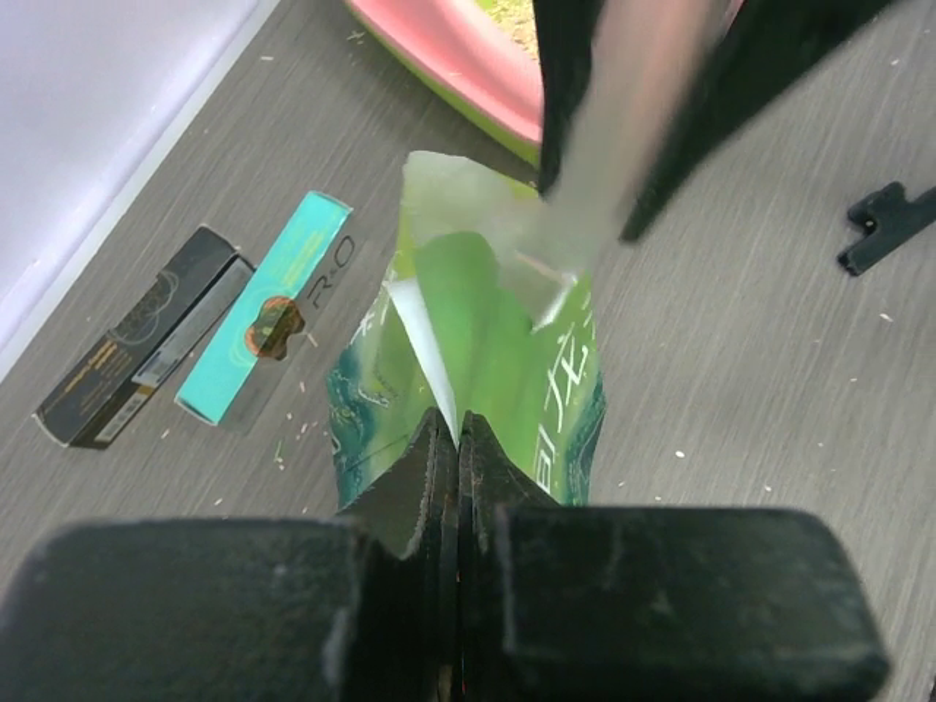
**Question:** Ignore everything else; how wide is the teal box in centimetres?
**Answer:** 5.8 centimetres

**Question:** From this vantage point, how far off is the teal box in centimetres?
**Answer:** 40.6 centimetres

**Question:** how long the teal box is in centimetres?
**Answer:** 18.7 centimetres

